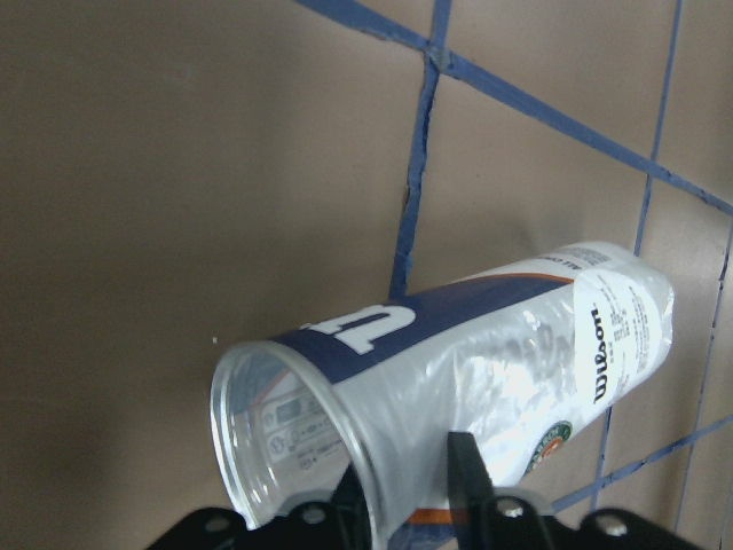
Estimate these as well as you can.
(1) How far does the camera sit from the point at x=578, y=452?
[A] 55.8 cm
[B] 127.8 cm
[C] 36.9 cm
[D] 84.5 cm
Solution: C
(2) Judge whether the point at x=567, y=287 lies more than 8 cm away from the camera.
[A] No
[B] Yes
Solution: B
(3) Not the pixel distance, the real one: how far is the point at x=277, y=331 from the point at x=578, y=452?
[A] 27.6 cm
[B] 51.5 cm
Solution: A
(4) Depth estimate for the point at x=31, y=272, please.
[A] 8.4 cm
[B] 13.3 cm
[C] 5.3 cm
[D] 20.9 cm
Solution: B
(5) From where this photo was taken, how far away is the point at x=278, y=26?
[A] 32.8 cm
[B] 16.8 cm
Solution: B
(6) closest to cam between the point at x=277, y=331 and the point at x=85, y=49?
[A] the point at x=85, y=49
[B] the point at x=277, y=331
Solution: A
